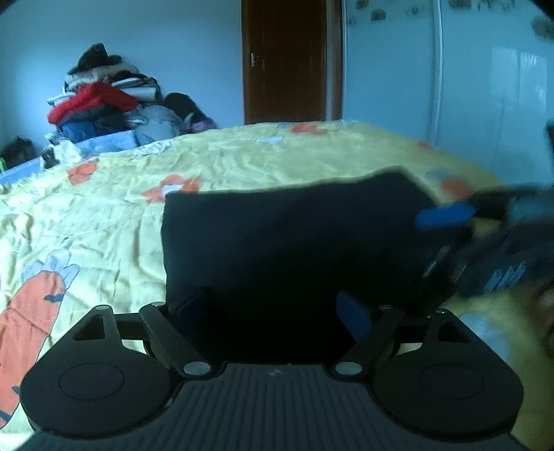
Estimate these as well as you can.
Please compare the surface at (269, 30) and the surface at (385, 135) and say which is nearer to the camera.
the surface at (385, 135)
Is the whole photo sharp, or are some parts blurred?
Some parts are blurred, especially on the right side.
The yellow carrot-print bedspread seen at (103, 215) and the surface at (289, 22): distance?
roughly 2.647 m
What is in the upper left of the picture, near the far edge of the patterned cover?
It is a pile of clothes in several colours.
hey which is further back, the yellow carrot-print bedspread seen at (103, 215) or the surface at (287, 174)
the surface at (287, 174)
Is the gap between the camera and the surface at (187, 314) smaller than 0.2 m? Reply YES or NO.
YES
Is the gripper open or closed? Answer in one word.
Open
